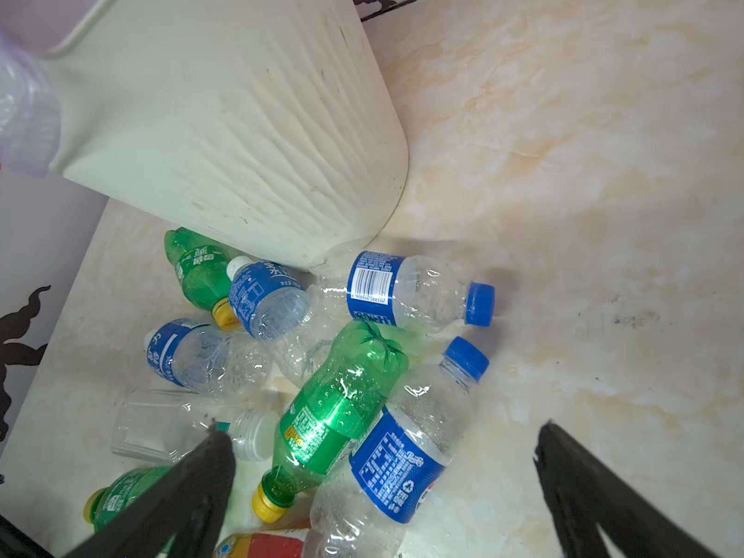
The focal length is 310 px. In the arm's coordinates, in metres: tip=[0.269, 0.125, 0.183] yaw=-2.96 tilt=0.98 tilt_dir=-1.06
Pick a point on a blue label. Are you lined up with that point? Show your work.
Blue label: pixel (395, 471)
Where the gripper would land if it went straight down: (477, 429)
Gap right in the picture ≈ -0.043 m
Gap up in the picture ≈ -0.020 m
Picture right, in the arm's axes = (cos(yaw), sin(yaw)) = (cos(-2.96), sin(-2.96)) = (-0.984, -0.181)
Picture up, in the arm's axes = (-sin(yaw), cos(yaw)) = (0.181, -0.984)
Move = gap right * picture right + gap up * picture up = -0.043 * (-0.984, -0.181) + (-0.020) * (0.181, -0.984) = (0.039, 0.027) m
New position = tip + move = (0.269, 0.125) + (0.039, 0.027) = (0.308, 0.152) m
Distance to move = sqrt(0.039^2 + 0.027^2) = 0.047 m
Lined up (within 0.02 m)? 0.047 >= 0.02, so no
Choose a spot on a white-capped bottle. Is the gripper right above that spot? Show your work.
White-capped bottle: pixel (212, 361)
Where the gripper would land if it went straight down: (477, 429)
Gap right in the picture ≈ -0.223 m
Gap up in the picture ≈ 0.053 m
Picture right, in the arm's axes = (cos(yaw), sin(yaw)) = (cos(-2.96), sin(-2.96)) = (-0.984, -0.181)
Picture up, in the arm's axes = (-sin(yaw), cos(yaw)) = (0.181, -0.984)
Move = gap right * picture right + gap up * picture up = -0.223 * (-0.984, -0.181) + 0.053 * (0.181, -0.984) = (0.229, -0.012) m
New position = tip + move = (0.269, 0.125) + (0.229, -0.012) = (0.498, 0.113) m
Distance to move = sqrt(0.229^2 + (-0.012)^2) = 0.229 m
Lined up (within 0.02 m)? 0.229 >= 0.02, so no
